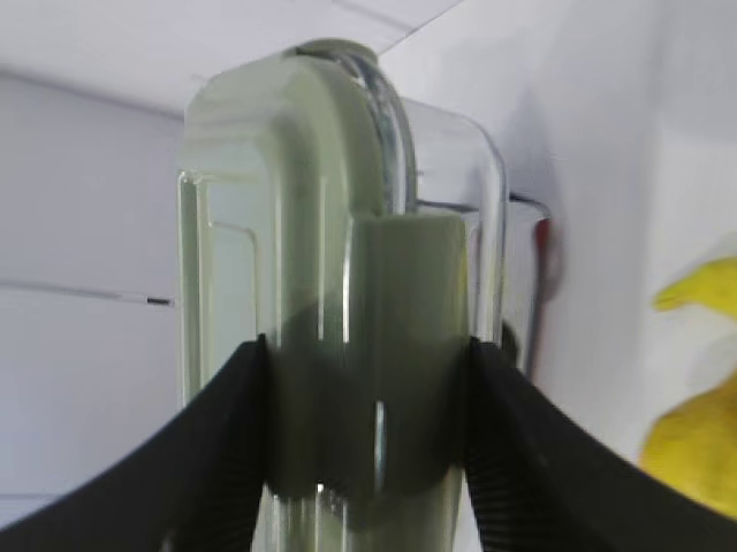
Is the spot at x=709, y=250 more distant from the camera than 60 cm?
no
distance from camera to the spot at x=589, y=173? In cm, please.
41.4 cm
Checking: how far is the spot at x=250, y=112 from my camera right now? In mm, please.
115 mm
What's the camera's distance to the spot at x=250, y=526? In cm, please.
9.2 cm
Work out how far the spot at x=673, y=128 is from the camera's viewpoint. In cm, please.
35.9 cm
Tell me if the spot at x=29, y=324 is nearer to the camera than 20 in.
no
